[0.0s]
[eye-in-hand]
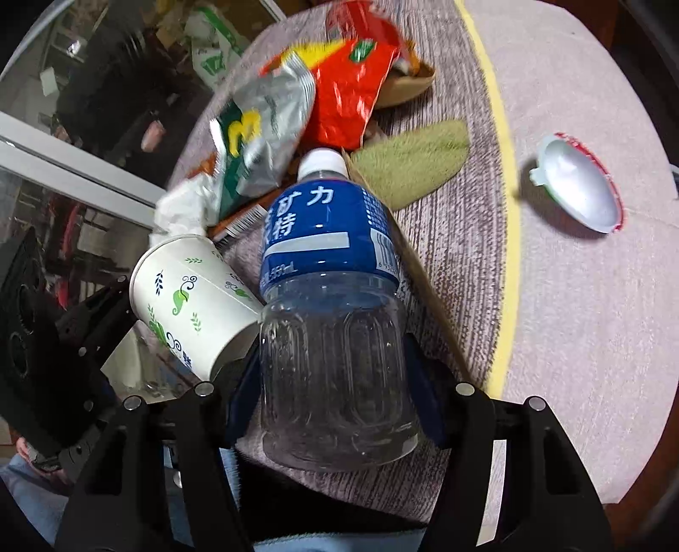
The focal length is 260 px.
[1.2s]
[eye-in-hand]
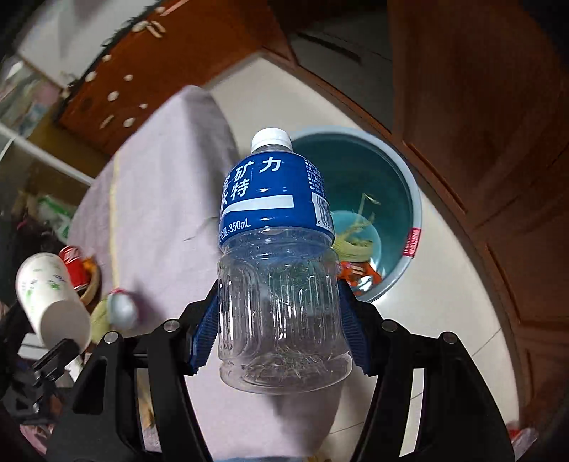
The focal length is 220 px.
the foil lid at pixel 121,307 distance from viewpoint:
21 cm
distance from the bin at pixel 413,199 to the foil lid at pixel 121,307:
37 cm
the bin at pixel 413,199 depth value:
20 cm
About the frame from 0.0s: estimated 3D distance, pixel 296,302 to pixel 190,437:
6 cm
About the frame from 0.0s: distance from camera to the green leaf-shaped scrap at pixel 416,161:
13 cm
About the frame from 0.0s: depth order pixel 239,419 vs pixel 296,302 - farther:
pixel 296,302
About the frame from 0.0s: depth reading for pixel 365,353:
9 cm
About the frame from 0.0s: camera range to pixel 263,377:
9 cm
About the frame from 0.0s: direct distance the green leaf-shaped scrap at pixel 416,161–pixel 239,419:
15 cm
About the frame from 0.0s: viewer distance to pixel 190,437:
5 cm
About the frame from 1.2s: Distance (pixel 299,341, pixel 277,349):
1 cm
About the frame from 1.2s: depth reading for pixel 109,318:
21 cm
